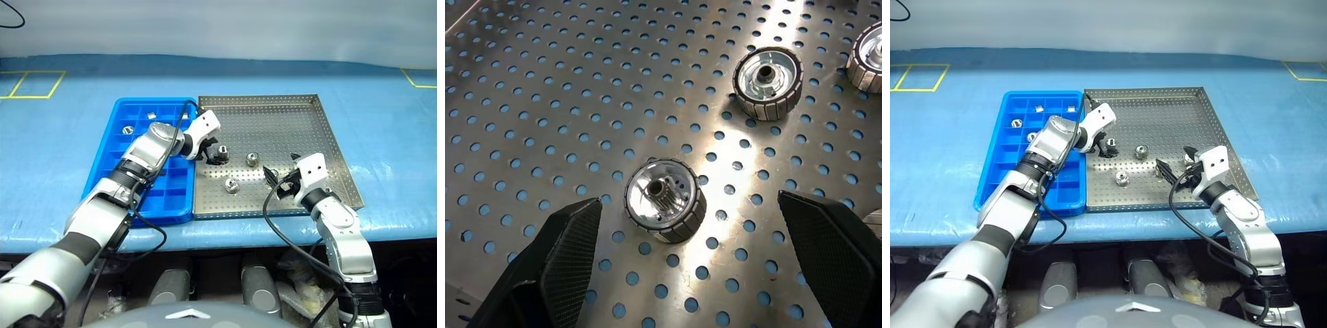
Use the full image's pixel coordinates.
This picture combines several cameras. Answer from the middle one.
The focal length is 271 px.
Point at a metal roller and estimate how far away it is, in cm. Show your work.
Location: (663, 210)
Endpoints: (632, 176), (701, 221)
Apparent size = √((701 − 632)² + (221 − 176)²) = 82 px
Physical size ≈ 4.7 cm
Distance = focal length × physical size ÷ apparent size = 271 × 4.7 ÷ 82 = 15.5 cm
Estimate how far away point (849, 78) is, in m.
0.19
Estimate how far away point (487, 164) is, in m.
0.18
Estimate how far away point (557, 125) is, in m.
0.19
